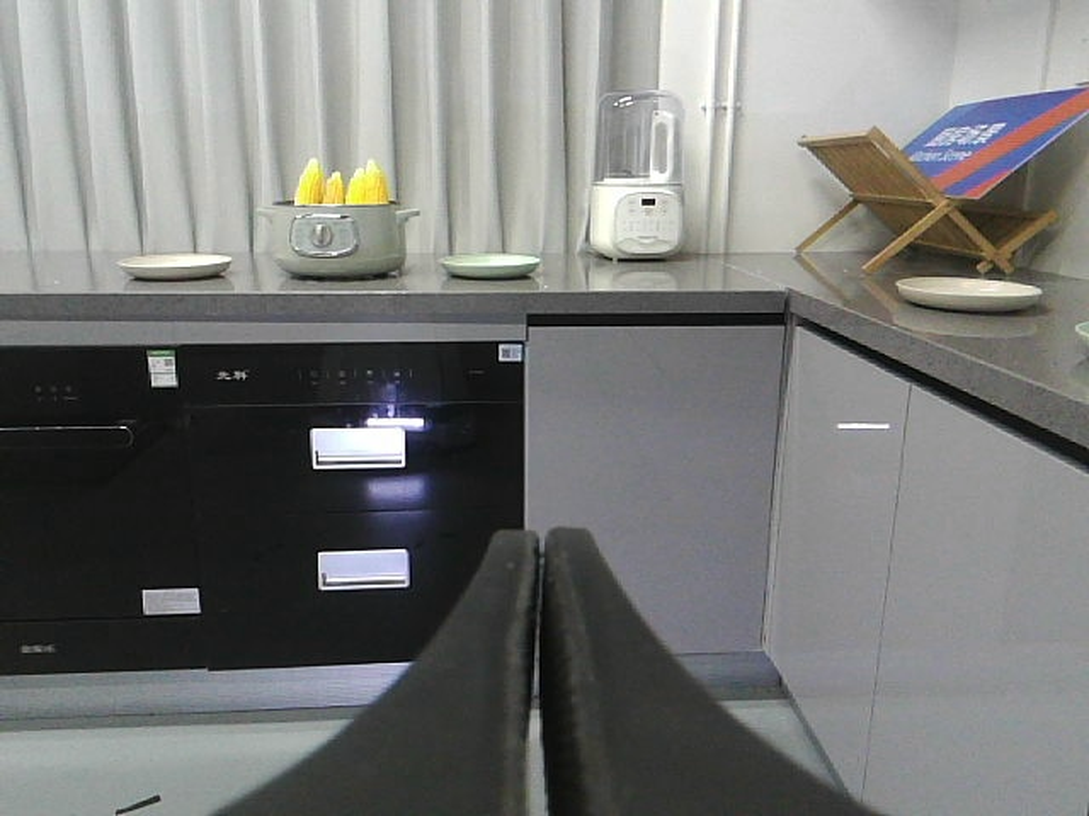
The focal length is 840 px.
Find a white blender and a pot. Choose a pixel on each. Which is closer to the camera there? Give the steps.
White blender: pixel (637, 194), depth: about 181.7 cm
Pot: pixel (319, 238), depth: about 147.9 cm
Comparison: 147.9 < 181.7
Answer: pot
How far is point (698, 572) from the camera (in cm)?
160.1
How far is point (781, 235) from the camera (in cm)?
207.1
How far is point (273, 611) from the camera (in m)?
1.566
